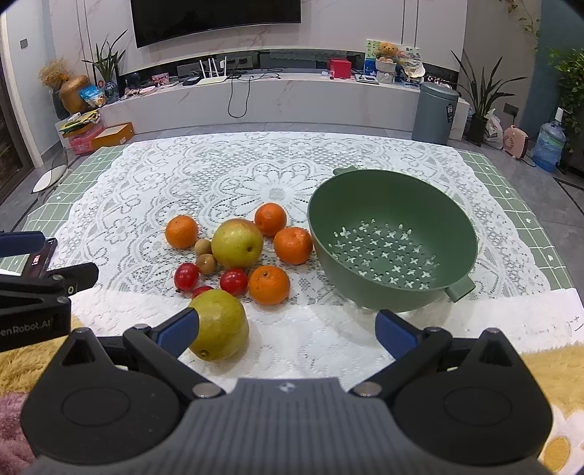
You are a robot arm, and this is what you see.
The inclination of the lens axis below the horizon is 45 deg.
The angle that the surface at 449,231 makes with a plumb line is 15 deg.
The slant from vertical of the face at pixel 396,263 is 89 deg.
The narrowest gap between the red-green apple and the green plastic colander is 55 millimeters.
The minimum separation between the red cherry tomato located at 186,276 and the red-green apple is 25 millimeters.
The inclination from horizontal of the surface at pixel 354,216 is 68 deg.
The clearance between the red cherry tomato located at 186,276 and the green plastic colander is 135 millimeters.
